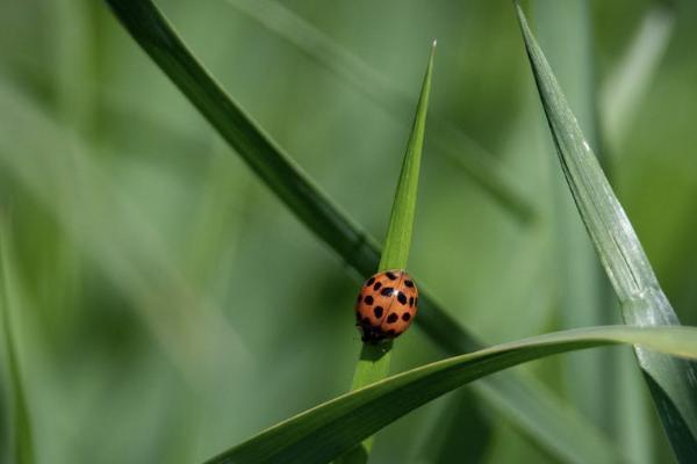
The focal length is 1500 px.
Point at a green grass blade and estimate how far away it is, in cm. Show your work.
Position in the image: (407, 183)
Endpoints: (388, 269), (435, 42)
Size in pixels = sqrt((435 - 388)**2 + (269 - 42)**2) = 232 px
True size ~ 1.6 cm
Depth = focal length * true size / size in pixels = 1500 * 1.6 / 232 = 10.3 cm
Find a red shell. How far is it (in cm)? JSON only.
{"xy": [386, 305], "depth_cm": 12.9}
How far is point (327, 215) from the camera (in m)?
0.114
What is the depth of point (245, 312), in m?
0.169
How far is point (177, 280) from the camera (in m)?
0.160
